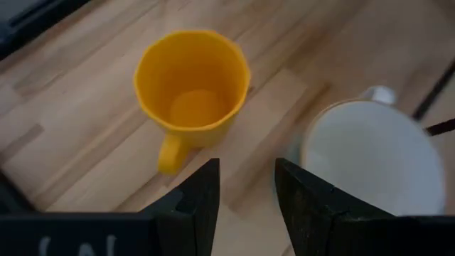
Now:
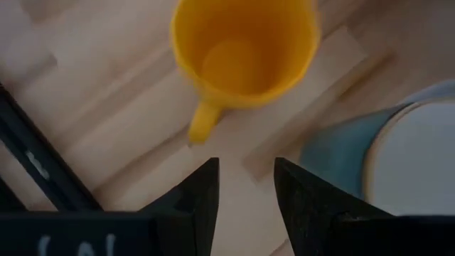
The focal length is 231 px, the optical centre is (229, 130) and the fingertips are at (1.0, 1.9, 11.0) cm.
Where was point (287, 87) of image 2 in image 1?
[235, 109]
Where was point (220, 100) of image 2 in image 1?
[183, 132]
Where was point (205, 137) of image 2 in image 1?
[176, 172]
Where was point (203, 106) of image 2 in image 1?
[168, 139]
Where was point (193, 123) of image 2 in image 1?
[160, 155]
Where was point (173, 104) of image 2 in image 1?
[148, 151]
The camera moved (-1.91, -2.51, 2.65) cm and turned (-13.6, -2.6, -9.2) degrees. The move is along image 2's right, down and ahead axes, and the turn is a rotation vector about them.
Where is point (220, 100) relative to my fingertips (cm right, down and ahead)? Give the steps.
In image 1: (183, 132)
Lens distortion: small
Without the rotation = (183, 132) rotated by (13.6, 2.6, 9.2) degrees = (197, 70)
Shift in y = 70 − 100 = -30 px
Pixels from centre = 70 − 130 = -60 px
Depth = (focal length × move down − pixels from centre × move ahead) / shift = (231 × (-2.51) − (-60) × 2.65) / (-30) = (-579.81 − (-159)) / (-30) = -420.81 / (-30) = 14.0 cm
Right of the camera = (x − centre x) × depth / focal length = (220 − 229) × 14.0 / 231 = -0.5 cm
Down from the camera = (y − centre y) × depth / focal length = (100 − 130) × 14.0 / 231 = -1.8 cm
Offset = (right, down, depth) − fingertips = (-0.5, -1.8, 14.0) − (1.0, 1.9, 11.0) = (-1.5, -3.7, 3.0) cm
Would closing now pinch that exact spot? no
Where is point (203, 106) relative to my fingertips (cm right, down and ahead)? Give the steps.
In image 1: (168, 139)
Lens distortion: small
Without the rotation = (168, 139) rotated by (13.6, 2.6, 9.2) degrees = (182, 75)
Shift in y = 75 − 106 = -31 px
Pixels from centre = 75 − 130 = -55 px
Depth = (focal length × move down − pixels from centre × move ahead) / shift = (231 × (-2.51) − (-55) × 2.65) / (-31) = (-579.81 − (-145.75)) / (-31) = -434.06 / (-31) = 14.0 cm
Right of the camera = (x − centre x) × depth / focal length = (203 − 229) × 14.0 / 231 = -1.6 cm
Down from the camera = (y − centre y) × depth / focal length = (106 − 130) × 14.0 / 231 = -1.5 cm
Offset = (right, down, depth) − fingertips = (-1.6, -1.5, 14.0) − (1.0, 1.9, 11.0) = (-2.6, -3.4, 3.0) cm
Would closing now pinch that exact spot? no
